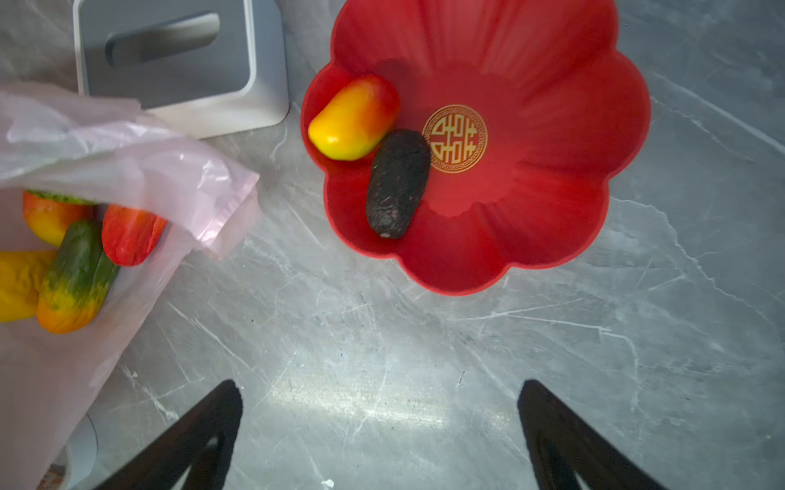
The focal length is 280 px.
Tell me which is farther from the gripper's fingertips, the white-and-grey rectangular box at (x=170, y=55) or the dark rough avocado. the white-and-grey rectangular box
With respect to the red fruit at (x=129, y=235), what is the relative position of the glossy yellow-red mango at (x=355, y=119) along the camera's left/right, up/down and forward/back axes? 9.3 inches right, 3.3 inches up, 2.7 inches back
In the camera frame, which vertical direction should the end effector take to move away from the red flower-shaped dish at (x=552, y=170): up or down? down
